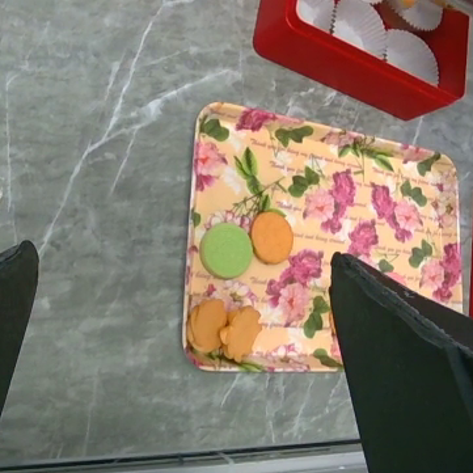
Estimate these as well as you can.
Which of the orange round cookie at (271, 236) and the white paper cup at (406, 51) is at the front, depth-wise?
the orange round cookie
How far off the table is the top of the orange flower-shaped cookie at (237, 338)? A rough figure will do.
3 centimetres
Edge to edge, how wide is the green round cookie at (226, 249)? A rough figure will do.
4 centimetres
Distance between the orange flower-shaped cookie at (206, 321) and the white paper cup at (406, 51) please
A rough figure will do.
34 centimetres
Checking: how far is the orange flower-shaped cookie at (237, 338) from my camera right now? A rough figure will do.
39 centimetres
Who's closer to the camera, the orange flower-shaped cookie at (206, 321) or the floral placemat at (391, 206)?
the orange flower-shaped cookie
